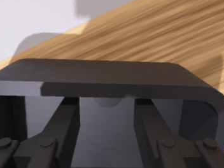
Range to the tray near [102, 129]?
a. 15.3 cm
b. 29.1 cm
a.

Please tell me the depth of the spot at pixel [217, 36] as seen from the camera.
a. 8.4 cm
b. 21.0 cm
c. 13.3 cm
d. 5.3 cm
c.

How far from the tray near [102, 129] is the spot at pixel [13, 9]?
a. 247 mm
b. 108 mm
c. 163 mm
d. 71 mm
b.

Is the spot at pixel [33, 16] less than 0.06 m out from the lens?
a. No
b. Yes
a.

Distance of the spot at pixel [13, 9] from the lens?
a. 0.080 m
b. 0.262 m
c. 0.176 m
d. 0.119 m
d.

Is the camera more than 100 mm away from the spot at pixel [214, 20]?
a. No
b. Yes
b.

